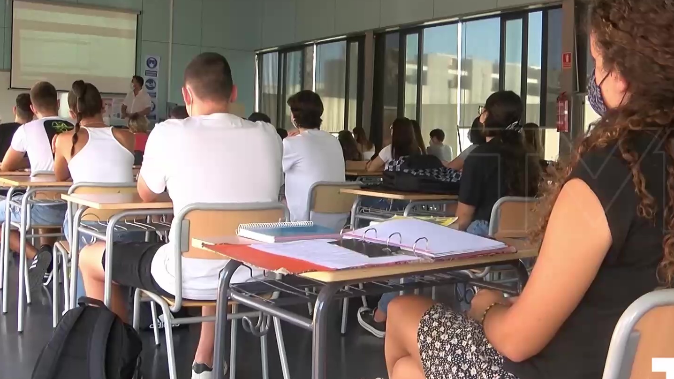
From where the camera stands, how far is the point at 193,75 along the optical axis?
239cm

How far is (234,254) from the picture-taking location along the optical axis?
137 centimetres

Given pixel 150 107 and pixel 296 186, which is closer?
pixel 296 186

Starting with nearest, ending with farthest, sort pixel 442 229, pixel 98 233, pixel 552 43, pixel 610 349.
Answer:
pixel 610 349
pixel 442 229
pixel 98 233
pixel 552 43

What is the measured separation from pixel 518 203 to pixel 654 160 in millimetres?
1661

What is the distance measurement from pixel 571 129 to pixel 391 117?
3052 mm

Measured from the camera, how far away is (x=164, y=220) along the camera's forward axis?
306 cm

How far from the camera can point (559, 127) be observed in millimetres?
7136

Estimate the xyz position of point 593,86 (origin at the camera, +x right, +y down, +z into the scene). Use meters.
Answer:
(0.45, -0.18, 1.23)

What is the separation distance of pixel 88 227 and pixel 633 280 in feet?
6.48

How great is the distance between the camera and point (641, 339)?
1011 mm

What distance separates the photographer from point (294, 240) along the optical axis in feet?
4.95

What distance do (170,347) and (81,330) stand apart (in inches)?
9.9

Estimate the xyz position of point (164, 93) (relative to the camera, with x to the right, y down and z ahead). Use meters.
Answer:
(-2.72, -1.52, 11.23)

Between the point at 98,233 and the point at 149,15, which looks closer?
the point at 98,233

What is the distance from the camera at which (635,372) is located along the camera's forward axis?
1039 millimetres

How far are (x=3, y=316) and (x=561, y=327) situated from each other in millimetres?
3042

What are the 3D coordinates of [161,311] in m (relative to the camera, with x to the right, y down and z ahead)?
(-0.84, 0.59, 3.43)

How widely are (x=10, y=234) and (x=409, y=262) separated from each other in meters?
3.90

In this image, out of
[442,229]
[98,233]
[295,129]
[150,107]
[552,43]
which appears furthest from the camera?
[150,107]

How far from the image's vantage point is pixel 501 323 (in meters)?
1.15

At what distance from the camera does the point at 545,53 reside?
7384 millimetres
